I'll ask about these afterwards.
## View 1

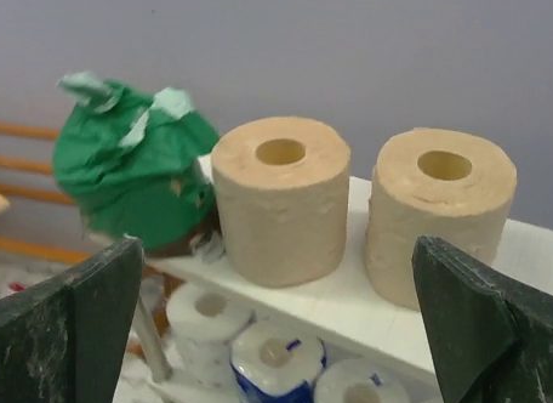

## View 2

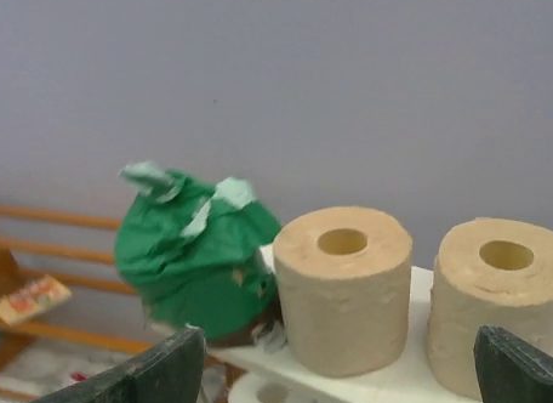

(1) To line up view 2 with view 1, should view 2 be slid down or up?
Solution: up
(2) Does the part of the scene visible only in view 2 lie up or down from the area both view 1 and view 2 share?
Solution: up
